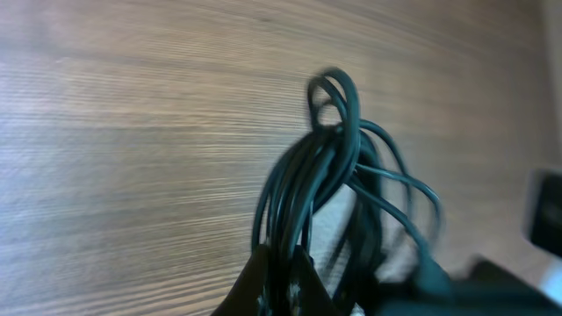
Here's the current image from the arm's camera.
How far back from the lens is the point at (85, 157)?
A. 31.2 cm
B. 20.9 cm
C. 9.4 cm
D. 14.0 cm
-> B. 20.9 cm
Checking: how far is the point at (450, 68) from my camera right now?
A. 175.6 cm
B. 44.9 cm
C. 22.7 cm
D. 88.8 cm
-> B. 44.9 cm
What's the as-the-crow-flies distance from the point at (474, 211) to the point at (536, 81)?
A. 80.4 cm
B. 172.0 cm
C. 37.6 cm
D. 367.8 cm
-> C. 37.6 cm
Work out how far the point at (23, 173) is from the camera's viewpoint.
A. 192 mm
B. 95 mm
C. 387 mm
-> A. 192 mm
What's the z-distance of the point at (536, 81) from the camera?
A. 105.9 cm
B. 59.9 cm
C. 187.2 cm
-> B. 59.9 cm
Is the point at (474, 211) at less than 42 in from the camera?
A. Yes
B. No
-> A. Yes
